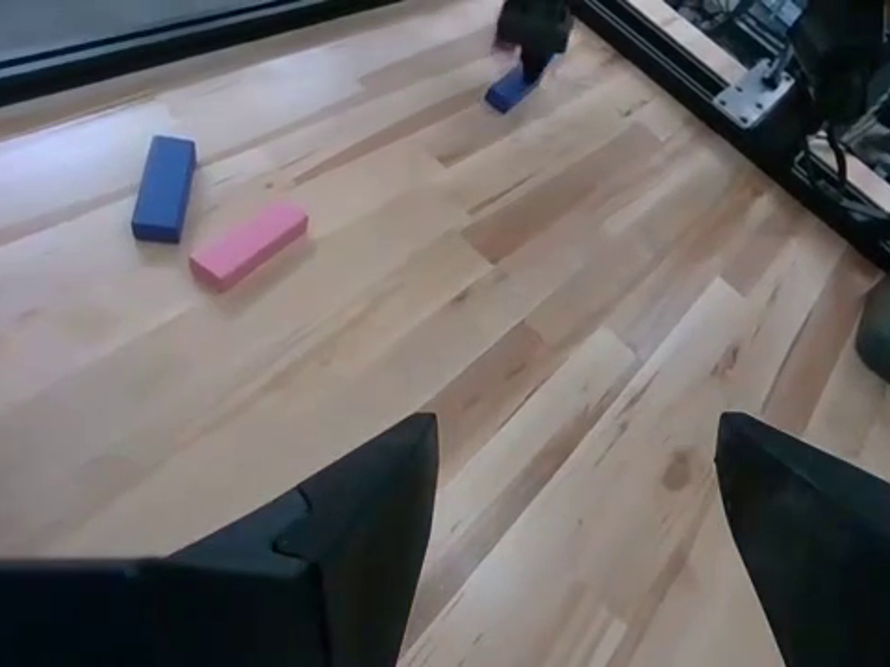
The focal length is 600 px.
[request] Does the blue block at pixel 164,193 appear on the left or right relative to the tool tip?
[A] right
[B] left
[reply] B
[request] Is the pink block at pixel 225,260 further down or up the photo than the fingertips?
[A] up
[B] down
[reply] A
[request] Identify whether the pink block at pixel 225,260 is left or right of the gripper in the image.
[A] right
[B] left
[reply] B
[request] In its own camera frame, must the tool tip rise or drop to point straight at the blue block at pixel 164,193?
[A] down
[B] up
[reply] B
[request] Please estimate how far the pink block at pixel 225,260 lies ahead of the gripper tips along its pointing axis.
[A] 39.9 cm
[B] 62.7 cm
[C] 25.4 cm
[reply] C
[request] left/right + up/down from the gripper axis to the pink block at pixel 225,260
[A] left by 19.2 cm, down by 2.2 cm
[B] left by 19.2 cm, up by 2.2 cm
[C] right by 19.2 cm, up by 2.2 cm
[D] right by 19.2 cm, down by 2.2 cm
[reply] A
